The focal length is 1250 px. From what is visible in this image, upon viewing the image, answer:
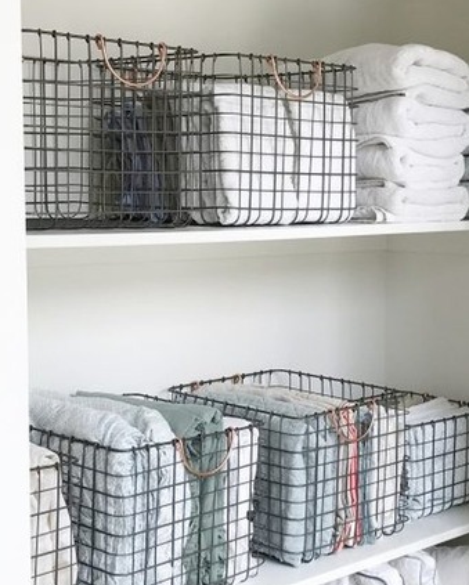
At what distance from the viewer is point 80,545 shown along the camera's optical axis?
1.84m

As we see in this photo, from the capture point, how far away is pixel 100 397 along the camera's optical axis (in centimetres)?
207

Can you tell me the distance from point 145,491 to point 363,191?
2.35ft

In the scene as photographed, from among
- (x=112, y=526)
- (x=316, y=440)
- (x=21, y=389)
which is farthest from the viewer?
(x=316, y=440)

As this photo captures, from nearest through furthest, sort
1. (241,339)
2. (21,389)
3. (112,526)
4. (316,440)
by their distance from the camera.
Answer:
(21,389), (112,526), (316,440), (241,339)

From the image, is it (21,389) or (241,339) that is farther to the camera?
(241,339)

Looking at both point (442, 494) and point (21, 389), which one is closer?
point (21, 389)

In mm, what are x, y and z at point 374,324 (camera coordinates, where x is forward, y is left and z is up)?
(2768, -310, -71)

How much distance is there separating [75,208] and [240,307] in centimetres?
54

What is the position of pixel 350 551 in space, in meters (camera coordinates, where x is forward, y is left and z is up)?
(2.19, -0.21, -0.46)

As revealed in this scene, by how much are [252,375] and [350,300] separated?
35cm

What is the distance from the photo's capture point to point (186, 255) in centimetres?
235

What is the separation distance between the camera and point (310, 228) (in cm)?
204

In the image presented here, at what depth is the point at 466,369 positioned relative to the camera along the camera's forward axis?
262 cm

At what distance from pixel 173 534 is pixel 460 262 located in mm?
1038

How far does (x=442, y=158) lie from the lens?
227 centimetres

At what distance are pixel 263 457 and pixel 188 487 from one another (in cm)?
26

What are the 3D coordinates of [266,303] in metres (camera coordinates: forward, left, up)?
(2.53, -0.06, -0.02)

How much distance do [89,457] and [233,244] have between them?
29.1 inches

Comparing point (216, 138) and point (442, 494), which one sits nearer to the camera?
point (216, 138)

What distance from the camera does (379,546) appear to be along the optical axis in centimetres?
221

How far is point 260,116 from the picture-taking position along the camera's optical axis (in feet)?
6.53

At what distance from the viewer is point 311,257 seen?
261 cm
